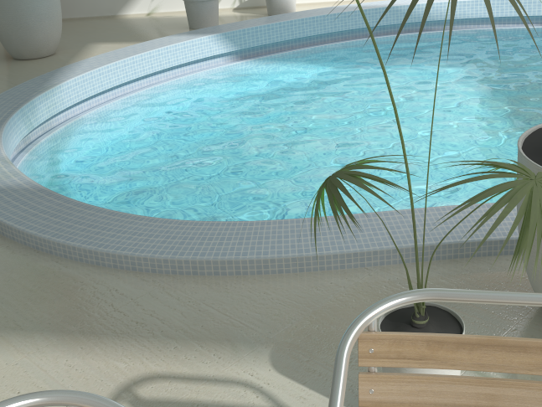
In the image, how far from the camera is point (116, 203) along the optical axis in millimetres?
4527

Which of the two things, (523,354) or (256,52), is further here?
(256,52)

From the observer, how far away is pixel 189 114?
19.8ft

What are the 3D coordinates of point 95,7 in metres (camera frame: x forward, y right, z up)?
(8.80, -2.09, 2.34)

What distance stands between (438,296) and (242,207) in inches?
112

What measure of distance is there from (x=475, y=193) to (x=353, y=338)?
9.78 feet

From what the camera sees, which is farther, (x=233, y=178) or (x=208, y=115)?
(x=208, y=115)

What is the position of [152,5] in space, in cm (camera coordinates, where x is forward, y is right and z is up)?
(880, -142, 236)

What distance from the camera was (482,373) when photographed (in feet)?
7.99

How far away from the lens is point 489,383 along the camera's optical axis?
4.98 ft

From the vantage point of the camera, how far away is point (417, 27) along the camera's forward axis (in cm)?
821

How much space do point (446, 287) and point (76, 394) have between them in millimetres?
1862

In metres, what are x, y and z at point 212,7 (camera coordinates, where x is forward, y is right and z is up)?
(7.78, -0.62, 2.08)

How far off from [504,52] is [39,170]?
4552 millimetres

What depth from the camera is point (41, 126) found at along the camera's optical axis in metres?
5.83

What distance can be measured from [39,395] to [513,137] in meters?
4.30

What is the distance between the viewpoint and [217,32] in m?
7.28

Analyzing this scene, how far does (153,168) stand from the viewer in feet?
16.4

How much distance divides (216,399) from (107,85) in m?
4.45

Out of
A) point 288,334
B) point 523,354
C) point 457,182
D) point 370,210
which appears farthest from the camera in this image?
point 370,210

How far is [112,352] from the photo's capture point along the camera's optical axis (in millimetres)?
2708

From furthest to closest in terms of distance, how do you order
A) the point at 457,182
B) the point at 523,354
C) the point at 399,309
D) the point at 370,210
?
the point at 370,210
the point at 399,309
the point at 457,182
the point at 523,354

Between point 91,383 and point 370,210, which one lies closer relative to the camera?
point 91,383
